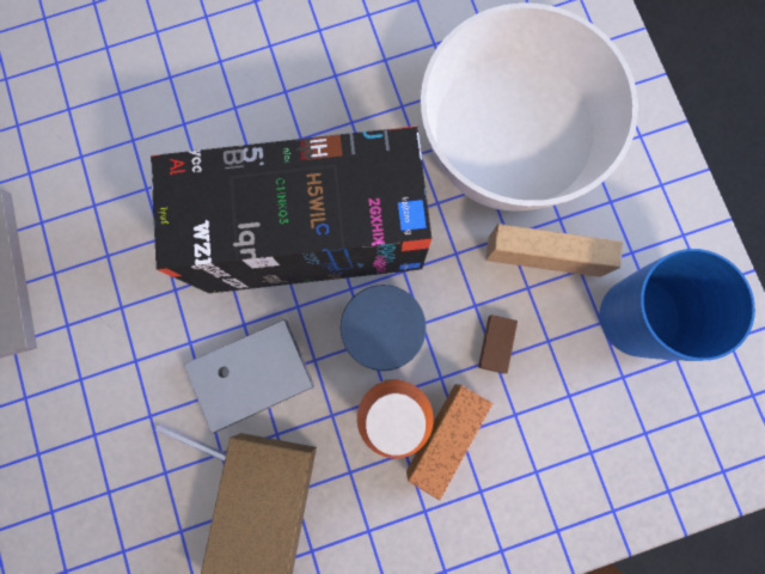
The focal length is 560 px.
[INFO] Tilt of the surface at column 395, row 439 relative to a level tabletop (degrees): 0
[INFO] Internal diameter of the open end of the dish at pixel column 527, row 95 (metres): 0.14
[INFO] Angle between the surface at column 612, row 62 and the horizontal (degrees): 79
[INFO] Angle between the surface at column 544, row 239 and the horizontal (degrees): 0
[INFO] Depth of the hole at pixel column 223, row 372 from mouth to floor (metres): 0.01
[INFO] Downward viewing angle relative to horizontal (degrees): 81
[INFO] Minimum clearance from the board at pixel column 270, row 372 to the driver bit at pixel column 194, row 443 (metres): 0.01
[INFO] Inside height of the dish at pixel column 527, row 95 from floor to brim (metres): 0.05
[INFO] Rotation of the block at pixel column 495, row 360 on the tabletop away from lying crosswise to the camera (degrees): 77
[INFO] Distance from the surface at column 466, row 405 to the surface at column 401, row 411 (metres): 0.09
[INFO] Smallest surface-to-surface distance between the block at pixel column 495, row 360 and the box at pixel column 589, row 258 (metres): 0.04
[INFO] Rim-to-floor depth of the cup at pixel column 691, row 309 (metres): 0.08
